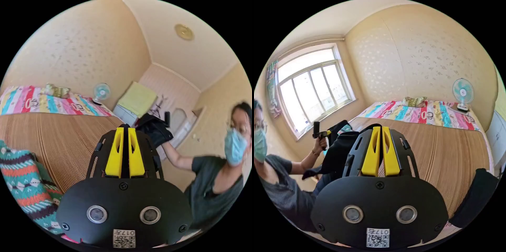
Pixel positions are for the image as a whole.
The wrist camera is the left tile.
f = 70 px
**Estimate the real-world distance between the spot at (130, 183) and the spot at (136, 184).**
Around 0.4 cm.

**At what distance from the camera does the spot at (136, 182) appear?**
Around 5.0 cm.

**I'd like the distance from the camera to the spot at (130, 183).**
Around 5.0 cm.

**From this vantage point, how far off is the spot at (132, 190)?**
Around 4.5 cm.

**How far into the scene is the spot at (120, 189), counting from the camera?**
Around 4.5 cm.

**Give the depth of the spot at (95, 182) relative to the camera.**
Around 4.8 cm.

